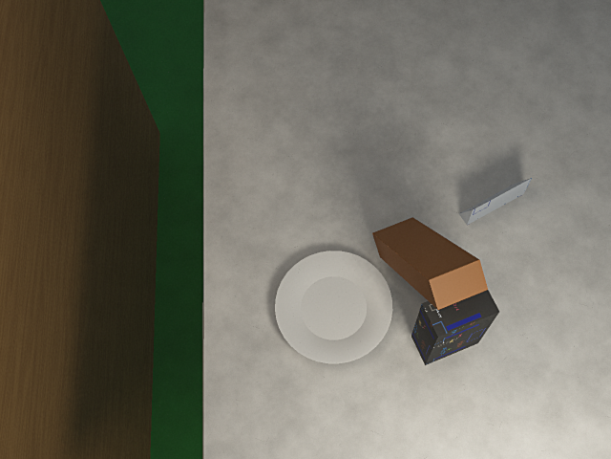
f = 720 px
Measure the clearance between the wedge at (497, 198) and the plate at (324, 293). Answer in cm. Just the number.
16.7
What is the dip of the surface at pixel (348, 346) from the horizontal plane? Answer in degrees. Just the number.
18
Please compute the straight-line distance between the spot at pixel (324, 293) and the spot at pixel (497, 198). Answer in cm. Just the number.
31.2
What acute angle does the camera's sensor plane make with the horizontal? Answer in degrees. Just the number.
24
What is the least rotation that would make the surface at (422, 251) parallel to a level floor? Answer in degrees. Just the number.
50
